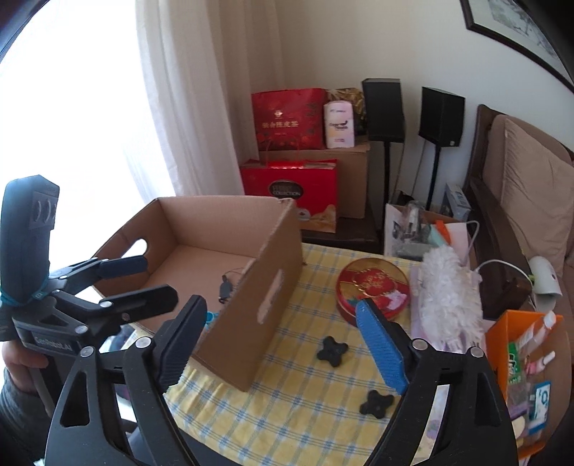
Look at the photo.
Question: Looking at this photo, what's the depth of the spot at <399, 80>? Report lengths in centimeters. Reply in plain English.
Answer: 52.7 cm, roughly.

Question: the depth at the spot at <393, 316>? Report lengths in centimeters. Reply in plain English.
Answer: It's about 25.9 cm away.

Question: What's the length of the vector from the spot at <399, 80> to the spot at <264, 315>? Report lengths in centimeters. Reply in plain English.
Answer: It's about 80.6 cm.

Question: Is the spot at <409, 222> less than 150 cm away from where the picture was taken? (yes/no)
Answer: Yes

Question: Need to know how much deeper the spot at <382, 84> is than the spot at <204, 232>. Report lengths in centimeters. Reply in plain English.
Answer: I'd say 7.0 cm.

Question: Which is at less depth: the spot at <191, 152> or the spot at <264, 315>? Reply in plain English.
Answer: The spot at <264, 315>, by the look of it.

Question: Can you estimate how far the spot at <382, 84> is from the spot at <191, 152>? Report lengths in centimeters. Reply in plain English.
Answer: 61.1 cm or so.

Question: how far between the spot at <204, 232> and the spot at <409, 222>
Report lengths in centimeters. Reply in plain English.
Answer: Close to 61.1 cm.

